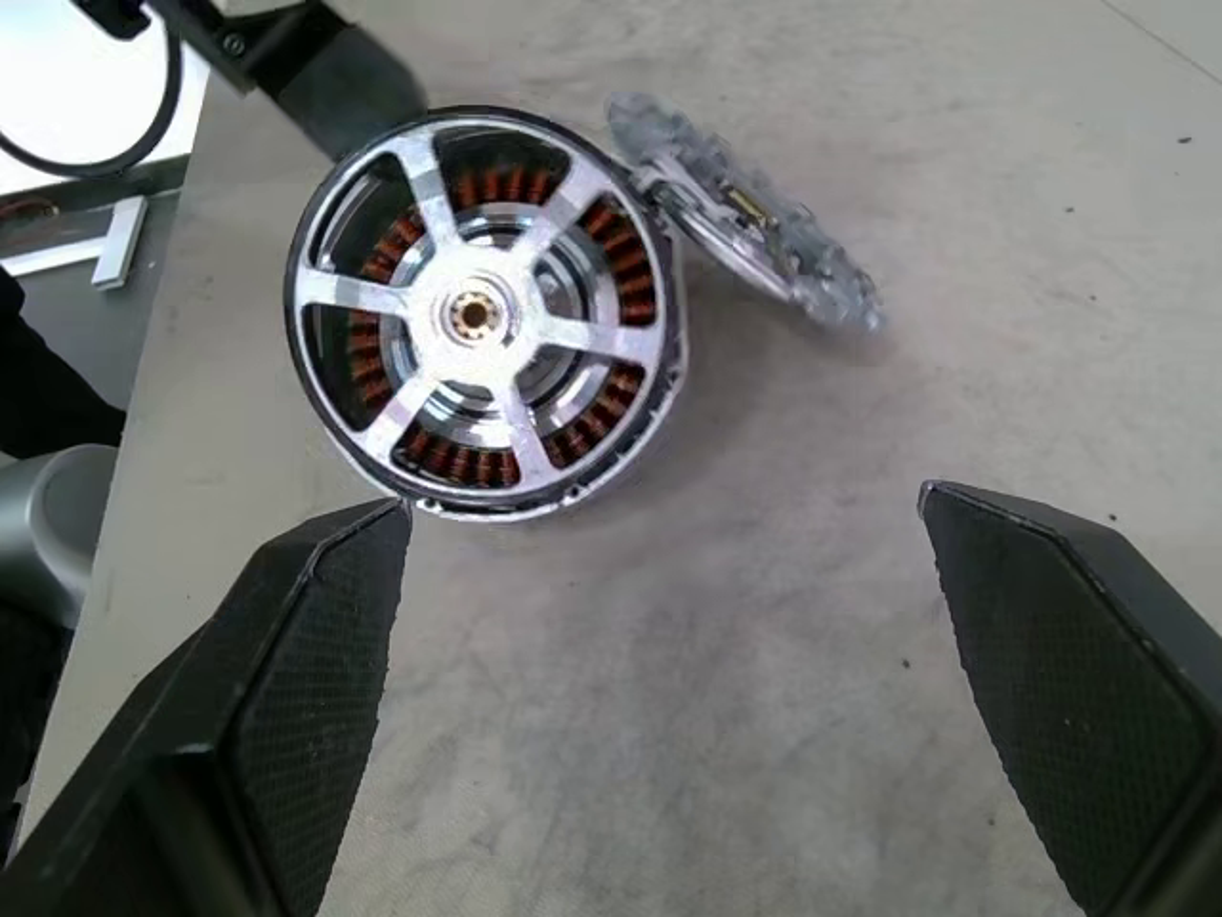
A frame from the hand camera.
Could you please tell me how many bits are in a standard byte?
Eight bits

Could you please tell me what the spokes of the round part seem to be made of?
They seem to be made of shiny, silver-coloured metal.

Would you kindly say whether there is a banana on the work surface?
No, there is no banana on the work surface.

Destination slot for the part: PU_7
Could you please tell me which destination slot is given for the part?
The destination slot given for the part is PU_7.

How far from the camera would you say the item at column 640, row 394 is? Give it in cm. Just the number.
15.5

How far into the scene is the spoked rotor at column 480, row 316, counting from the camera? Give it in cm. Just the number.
15.6

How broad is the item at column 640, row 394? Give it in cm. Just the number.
8.1

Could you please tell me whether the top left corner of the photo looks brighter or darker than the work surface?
The top left corner has a very bright, washed-out area that is brighter than the work surface.

